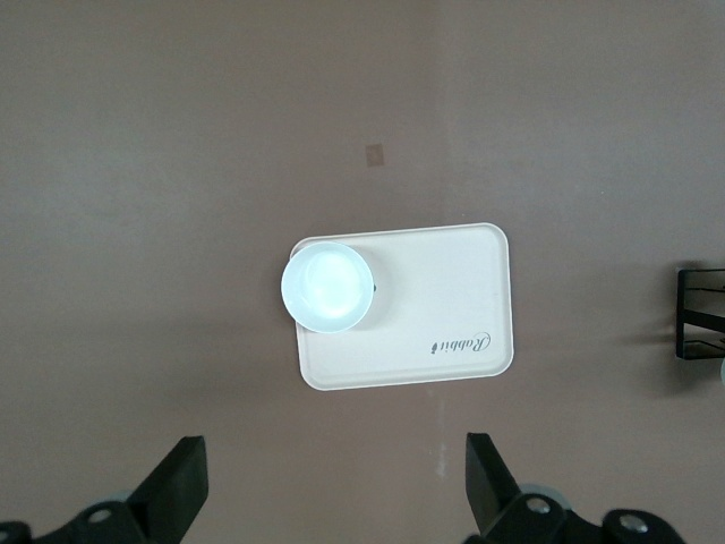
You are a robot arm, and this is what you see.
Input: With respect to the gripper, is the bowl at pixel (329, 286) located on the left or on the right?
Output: Left
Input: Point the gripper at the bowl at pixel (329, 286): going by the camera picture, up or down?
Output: Up
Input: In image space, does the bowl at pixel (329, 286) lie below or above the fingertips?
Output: Above
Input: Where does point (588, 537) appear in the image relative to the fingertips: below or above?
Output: Below
